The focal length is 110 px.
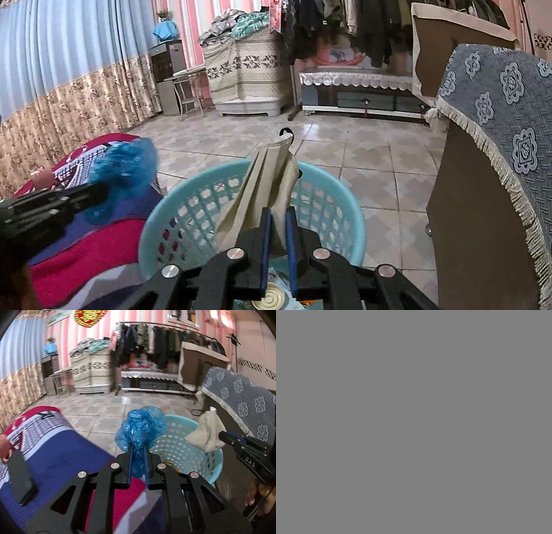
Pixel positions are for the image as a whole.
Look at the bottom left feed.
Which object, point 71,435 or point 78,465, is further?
point 71,435

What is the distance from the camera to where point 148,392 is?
1.96m

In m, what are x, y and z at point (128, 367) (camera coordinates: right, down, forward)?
(-0.181, -1.022, 1.933)

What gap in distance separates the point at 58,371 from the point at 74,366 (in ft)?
1.58

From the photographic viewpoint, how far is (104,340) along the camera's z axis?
1.43m

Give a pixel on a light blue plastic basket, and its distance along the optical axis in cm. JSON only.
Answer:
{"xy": [183, 447], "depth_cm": 36.5}

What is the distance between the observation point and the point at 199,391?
2.272 ft

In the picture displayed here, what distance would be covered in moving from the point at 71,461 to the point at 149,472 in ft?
0.59

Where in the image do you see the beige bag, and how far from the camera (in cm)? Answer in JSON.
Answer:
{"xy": [205, 435], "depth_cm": 16.7}

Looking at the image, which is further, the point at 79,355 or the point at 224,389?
the point at 79,355

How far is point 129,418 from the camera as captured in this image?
0.13 metres

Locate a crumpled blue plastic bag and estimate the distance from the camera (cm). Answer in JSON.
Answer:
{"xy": [141, 429], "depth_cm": 11.6}

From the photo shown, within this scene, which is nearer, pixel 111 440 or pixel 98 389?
pixel 111 440

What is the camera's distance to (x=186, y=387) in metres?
1.59

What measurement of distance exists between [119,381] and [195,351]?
153.1cm

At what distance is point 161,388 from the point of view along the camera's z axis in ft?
6.19

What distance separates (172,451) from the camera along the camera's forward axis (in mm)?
396

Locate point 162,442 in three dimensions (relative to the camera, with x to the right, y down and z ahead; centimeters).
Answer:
(9.2, 8.2, 38.1)

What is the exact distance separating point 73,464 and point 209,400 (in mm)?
841

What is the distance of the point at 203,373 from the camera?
56.20 inches
